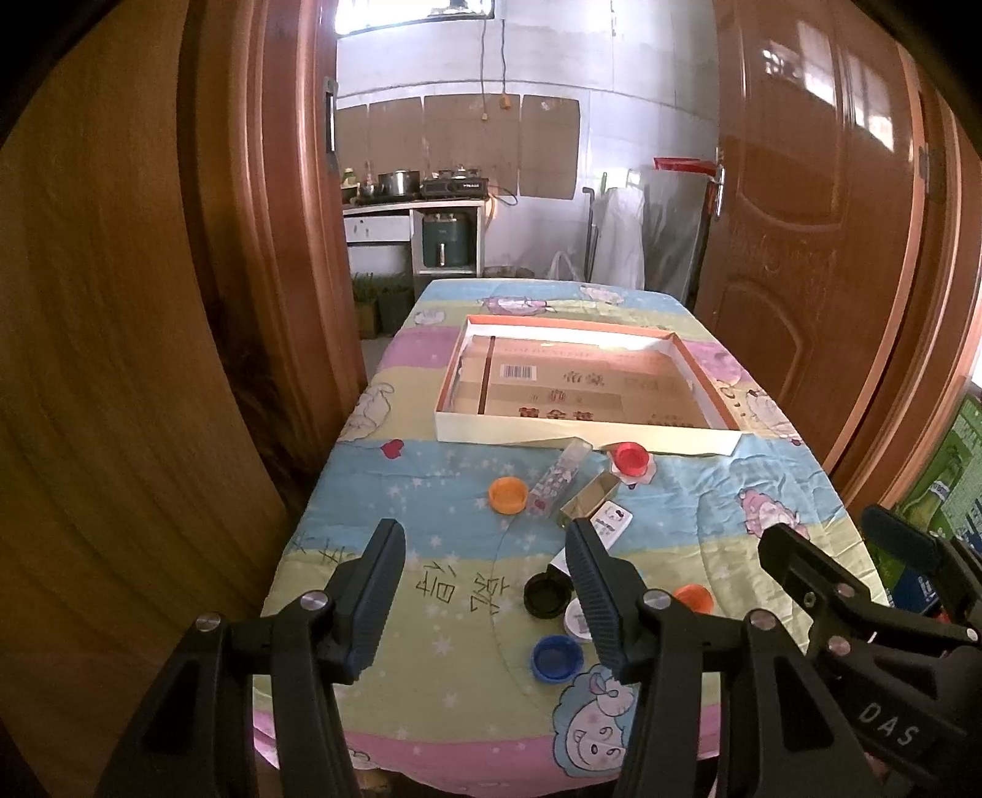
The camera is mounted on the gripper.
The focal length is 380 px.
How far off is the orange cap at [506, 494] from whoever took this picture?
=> 284 mm
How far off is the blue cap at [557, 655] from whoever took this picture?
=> 191 mm
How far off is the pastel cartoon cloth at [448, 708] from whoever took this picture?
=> 168 mm
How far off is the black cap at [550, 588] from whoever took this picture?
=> 222 mm
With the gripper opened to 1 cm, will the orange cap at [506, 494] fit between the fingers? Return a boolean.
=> false
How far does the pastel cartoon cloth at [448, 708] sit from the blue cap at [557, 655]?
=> 71 mm
